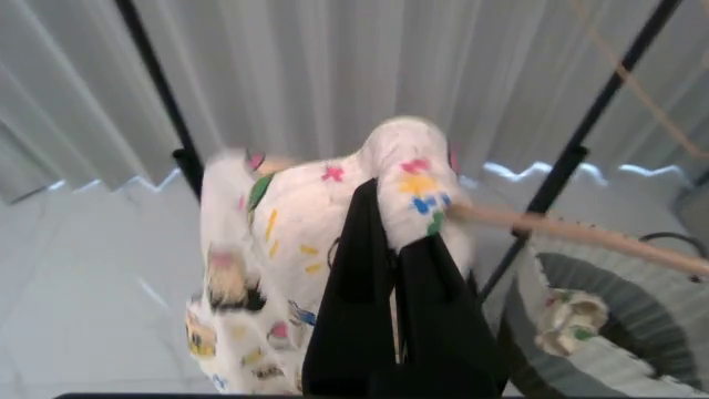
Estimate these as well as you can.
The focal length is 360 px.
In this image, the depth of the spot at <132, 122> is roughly 1.35 m.
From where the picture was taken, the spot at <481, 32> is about 1.10 m away.
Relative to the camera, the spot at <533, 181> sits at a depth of 1.61 m.
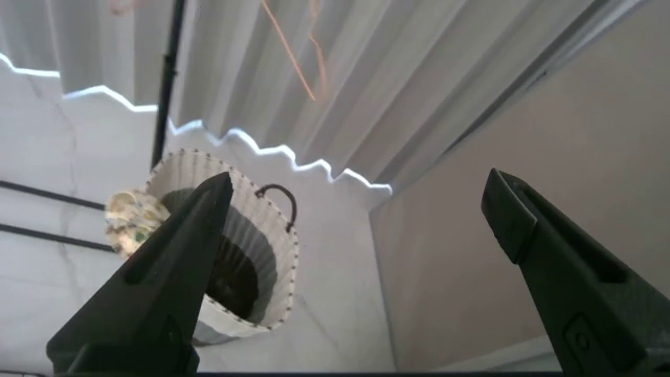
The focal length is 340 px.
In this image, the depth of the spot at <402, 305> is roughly 1.39 m.
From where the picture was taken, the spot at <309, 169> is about 1.71 m away.
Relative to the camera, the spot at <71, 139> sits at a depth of 1.27 m.
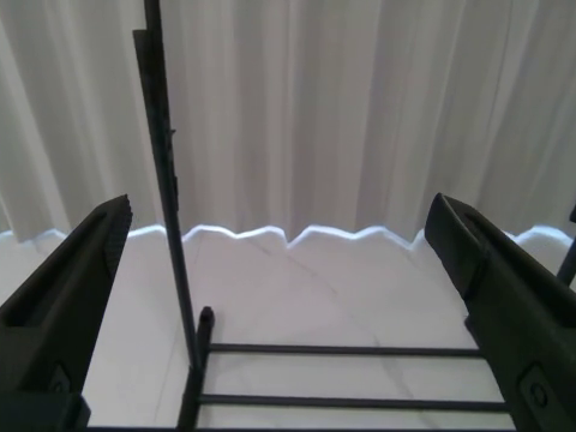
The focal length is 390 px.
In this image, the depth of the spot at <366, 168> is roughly 1.34 m.
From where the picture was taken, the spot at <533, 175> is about 1.38 m away.
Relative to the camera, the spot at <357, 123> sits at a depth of 1.26 m.
